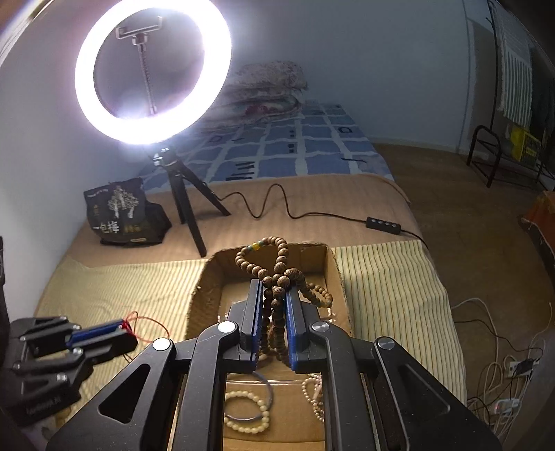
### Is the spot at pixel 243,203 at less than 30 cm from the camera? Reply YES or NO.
NO

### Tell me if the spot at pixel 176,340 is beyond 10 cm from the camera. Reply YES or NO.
YES

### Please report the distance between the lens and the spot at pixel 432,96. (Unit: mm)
1026 mm

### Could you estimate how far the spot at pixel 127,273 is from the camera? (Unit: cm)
36.5 cm

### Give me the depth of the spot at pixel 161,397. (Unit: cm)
4.3 cm

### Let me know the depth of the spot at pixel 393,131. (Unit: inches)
52.0 in

